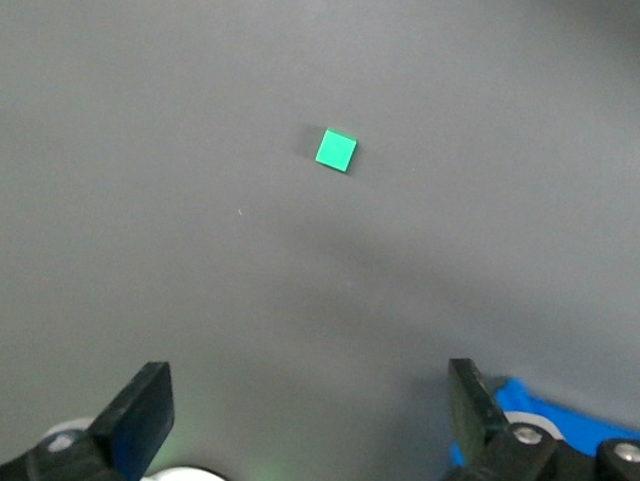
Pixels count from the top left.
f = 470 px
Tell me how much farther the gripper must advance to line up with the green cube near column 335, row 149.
Something like 357 mm.
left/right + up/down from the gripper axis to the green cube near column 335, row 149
Shift 4 mm to the right and 99 mm up.
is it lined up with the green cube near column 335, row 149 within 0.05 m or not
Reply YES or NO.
NO
